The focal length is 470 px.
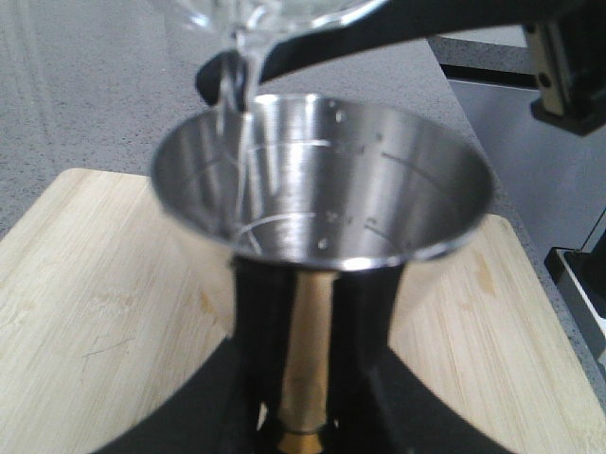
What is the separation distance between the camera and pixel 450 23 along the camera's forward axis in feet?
0.283

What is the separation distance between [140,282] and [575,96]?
0.189 m

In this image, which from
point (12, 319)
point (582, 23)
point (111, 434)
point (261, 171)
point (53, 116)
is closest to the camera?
point (582, 23)

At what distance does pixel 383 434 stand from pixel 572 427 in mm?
157

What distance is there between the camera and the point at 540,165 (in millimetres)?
793

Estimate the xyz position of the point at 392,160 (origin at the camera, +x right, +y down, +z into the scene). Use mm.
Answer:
(24, -13, 126)

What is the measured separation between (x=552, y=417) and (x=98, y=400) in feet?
0.575

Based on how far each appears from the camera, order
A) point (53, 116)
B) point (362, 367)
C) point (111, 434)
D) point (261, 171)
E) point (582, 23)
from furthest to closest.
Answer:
point (53, 116) > point (111, 434) > point (261, 171) > point (582, 23) > point (362, 367)

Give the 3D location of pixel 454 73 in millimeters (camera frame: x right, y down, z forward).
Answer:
(233, -209, 727)

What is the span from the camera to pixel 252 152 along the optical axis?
12.4cm

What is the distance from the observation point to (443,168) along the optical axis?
0.116 metres

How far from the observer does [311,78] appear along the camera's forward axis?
501mm

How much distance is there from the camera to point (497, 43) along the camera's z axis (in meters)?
0.686

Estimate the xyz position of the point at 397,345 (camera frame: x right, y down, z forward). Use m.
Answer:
(0.041, 0.061, 0.207)

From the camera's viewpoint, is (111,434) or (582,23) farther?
(111,434)

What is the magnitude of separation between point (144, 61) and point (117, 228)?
29.5 cm

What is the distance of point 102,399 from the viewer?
0.570 ft

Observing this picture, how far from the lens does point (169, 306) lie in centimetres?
21.2

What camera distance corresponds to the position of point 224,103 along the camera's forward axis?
94mm

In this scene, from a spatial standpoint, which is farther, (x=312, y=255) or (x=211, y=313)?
(x=211, y=313)

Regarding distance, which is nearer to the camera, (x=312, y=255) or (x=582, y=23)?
(x=582, y=23)

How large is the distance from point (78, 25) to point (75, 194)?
0.379 metres
